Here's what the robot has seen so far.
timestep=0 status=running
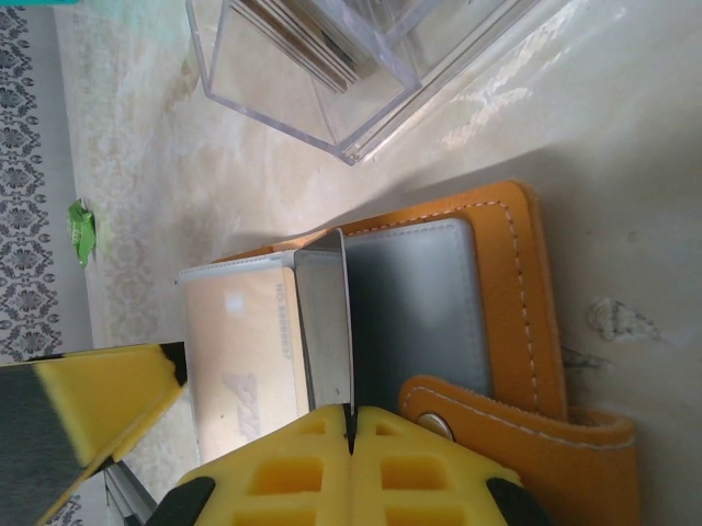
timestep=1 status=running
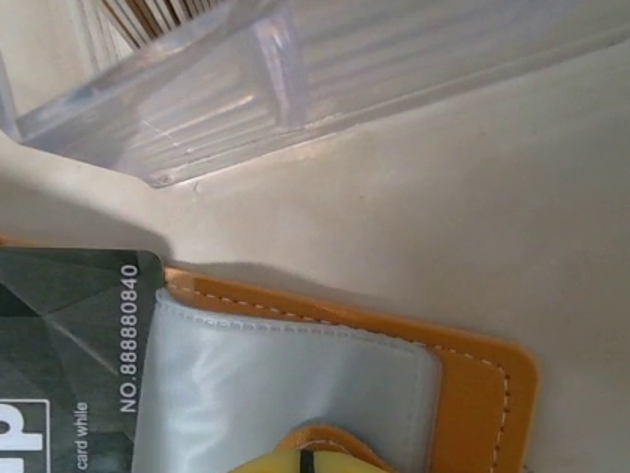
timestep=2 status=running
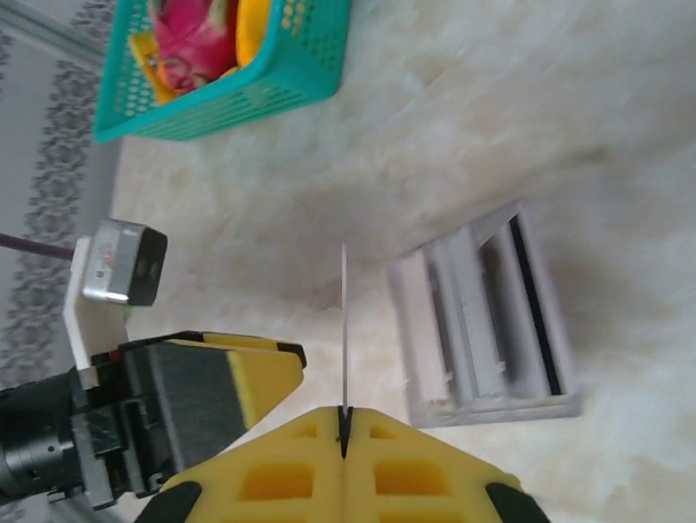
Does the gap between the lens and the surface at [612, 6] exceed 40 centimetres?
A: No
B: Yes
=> A
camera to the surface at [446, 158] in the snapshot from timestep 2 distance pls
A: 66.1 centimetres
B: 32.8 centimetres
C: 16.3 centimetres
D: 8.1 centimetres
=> B
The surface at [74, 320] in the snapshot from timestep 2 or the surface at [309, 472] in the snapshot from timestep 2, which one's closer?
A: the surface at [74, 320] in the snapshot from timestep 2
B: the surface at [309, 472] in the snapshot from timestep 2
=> B
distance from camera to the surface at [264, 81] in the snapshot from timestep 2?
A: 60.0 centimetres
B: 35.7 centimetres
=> B
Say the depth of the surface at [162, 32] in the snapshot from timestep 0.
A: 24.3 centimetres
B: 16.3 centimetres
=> A
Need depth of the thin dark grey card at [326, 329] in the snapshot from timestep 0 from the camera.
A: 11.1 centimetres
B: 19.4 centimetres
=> A
